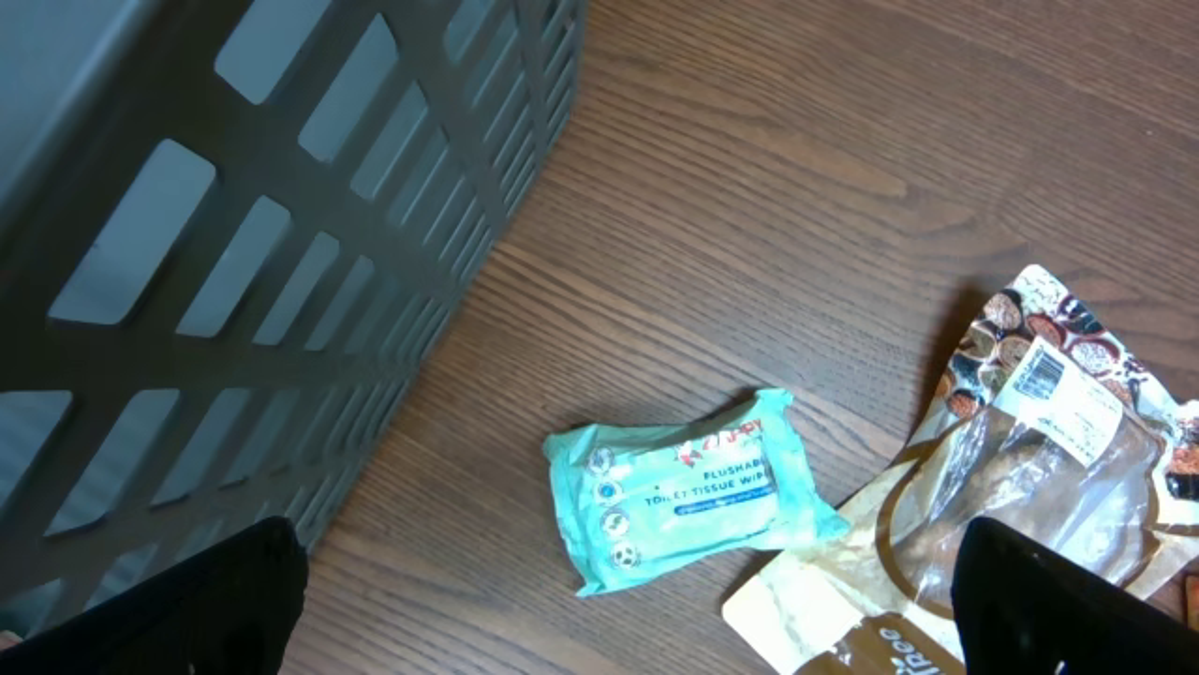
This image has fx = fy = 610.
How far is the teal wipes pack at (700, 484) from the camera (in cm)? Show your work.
Actual size ~ 11.9 cm
Opposite edges: (557, 519), (804, 459)
Size in the image = sqrt((804 - 557)**2 + (519 - 459)**2) = 254 px
Distance = focal length * actual size / size in the image = 610 * 11.9 / 254 = 28.6 cm
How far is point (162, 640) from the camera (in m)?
0.065
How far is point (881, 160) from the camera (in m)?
0.322
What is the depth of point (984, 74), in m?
0.327
